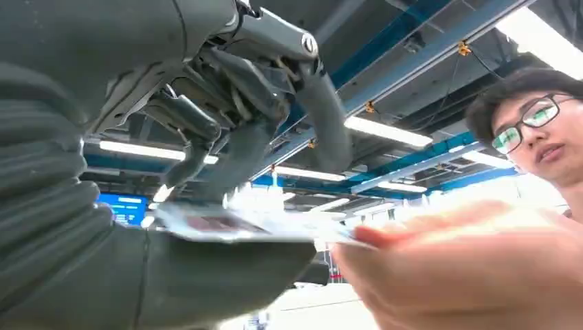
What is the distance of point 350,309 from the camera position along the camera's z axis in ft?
1.273

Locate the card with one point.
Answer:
(241, 225)

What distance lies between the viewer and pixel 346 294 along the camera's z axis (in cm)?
39.6

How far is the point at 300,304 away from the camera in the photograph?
0.361 metres
